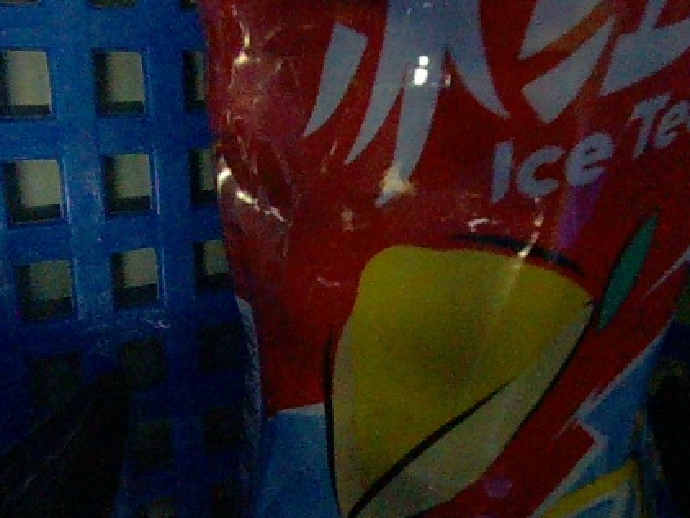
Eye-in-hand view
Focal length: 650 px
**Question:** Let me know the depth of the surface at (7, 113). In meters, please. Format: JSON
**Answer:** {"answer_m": 0.088}

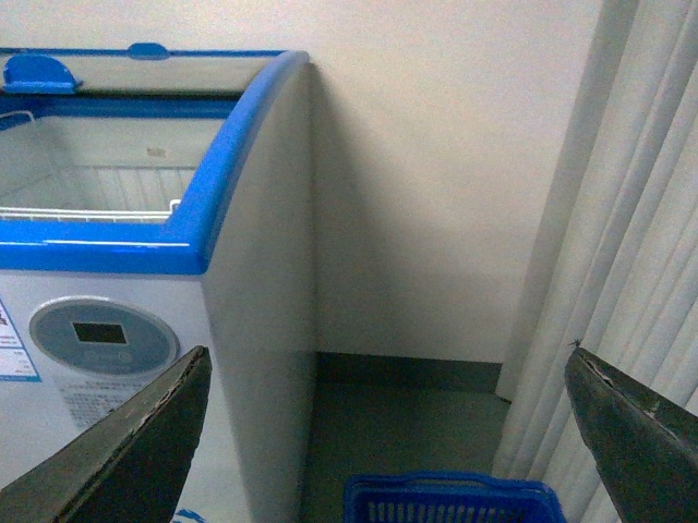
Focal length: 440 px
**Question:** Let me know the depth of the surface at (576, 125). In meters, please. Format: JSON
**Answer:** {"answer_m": 0.687}

